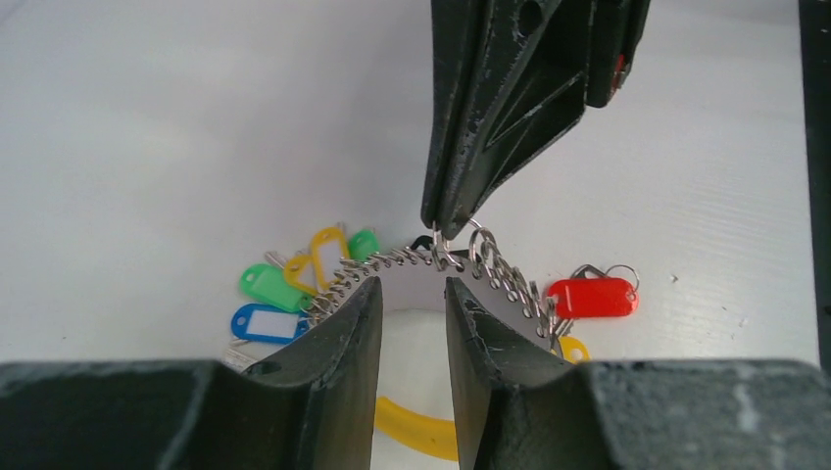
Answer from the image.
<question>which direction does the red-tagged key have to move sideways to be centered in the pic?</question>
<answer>left</answer>
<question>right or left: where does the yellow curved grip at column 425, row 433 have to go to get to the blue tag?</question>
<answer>left</answer>
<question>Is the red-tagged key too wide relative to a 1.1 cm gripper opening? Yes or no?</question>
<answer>Yes.</answer>
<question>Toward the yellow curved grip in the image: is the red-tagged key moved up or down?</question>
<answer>down</answer>
